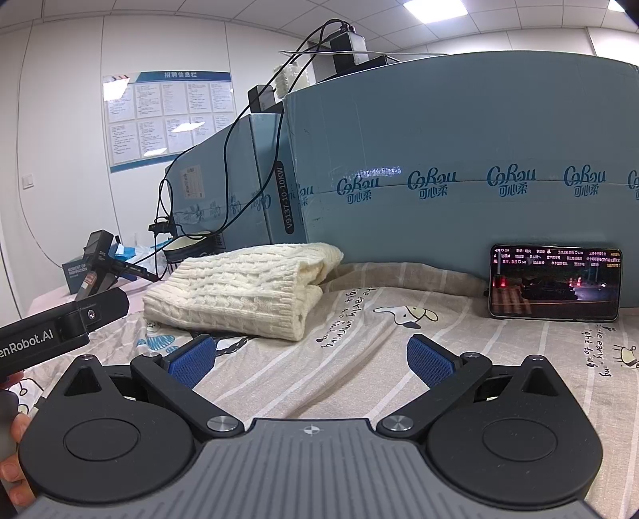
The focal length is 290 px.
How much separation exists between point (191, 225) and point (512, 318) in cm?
68.2

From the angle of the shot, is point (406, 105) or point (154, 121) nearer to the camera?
point (406, 105)

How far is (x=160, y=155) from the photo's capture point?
1.952m

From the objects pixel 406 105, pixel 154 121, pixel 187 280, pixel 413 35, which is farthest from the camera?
pixel 413 35

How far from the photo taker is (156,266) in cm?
70.6

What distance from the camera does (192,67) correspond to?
6.565 feet

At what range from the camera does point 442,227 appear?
0.298 metres

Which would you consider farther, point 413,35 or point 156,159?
point 413,35

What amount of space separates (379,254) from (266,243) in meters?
0.198

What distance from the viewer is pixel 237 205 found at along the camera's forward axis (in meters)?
0.504

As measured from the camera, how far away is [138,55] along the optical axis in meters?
1.636

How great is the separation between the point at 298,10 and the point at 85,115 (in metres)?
2.222

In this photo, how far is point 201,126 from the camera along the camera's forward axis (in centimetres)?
216.7

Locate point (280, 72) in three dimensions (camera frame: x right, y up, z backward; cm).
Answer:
(-4.9, 32.9, -42.9)

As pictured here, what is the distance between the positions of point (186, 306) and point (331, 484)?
32.5 cm

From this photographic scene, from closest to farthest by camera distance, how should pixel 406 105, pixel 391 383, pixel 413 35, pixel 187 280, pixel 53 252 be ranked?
pixel 391 383 < pixel 406 105 < pixel 187 280 < pixel 53 252 < pixel 413 35

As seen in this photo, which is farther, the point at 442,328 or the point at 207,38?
the point at 207,38

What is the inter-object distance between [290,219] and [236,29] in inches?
116.66

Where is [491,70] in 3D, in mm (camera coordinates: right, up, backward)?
(183, 198, -210)

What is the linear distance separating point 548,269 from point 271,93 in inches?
22.34

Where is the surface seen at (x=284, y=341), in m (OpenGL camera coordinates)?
(-0.025, -0.074, -0.288)

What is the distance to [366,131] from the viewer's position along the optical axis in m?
0.309

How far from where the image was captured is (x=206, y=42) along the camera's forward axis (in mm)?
2038
